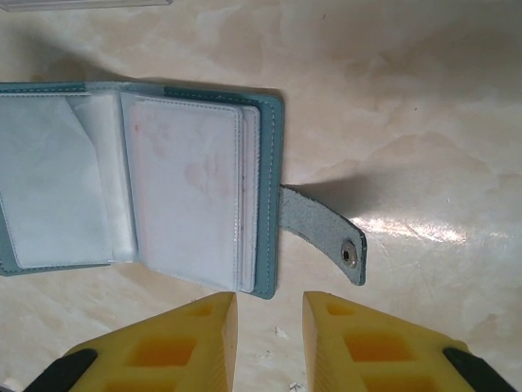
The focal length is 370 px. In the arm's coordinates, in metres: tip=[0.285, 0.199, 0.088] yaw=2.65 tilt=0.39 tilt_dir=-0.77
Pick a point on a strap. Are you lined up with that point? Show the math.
Strap: pixel (323, 228)
Spot straight below the gripper: (336, 191)
Offset right in the image ≈ -0.001 m
Offset up in the image ≈ -0.012 m
Image right, in the arm's axes = (cos(yaw), sin(yaw)) = (cos(2.65), sin(2.65)) = (-0.882, 0.472)
Image up, in the arm's axes = (-sin(yaw), cos(yaw)) = (-0.472, -0.882)
Move = offset right · image right + offset up · image up = -0.001 · (-0.882, 0.472) + (-0.012) · (-0.472, -0.882) = (0.007, 0.010) m
New position = tip + move = (0.285, 0.199) + (0.007, 0.010) = (0.292, 0.209) m
Length of the move = √(0.007² + 0.010²) = 0.012 m
Lined up (within 0.02 m)? 0.012 < 0.02, so yes
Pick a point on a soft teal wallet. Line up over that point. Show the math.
Soft teal wallet: pixel (92, 174)
Spot straight below the gripper: (336, 191)
Offset right in the image ≈ -0.123 m
Offset up in the image ≈ -0.003 m
Image right, in the arm's axes = (cos(yaw), sin(yaw)) = (cos(2.65), sin(2.65)) = (-0.882, 0.472)
Image up, in the arm's axes = (-sin(yaw), cos(yaw)) = (-0.472, -0.882)
Move = offset right · image right + offset up · image up = -0.123 · (-0.882, 0.472) + (-0.003) · (-0.472, -0.882) = (0.110, -0.055) m
New position = tip + move = (0.285, 0.199) + (0.110, -0.055) = (0.395, 0.144) m
Length of the move = √(0.110² + (-0.055)²) = 0.123 m
Already lined up (within 0.02 m)? 0.123 ≥ 0.02, so no
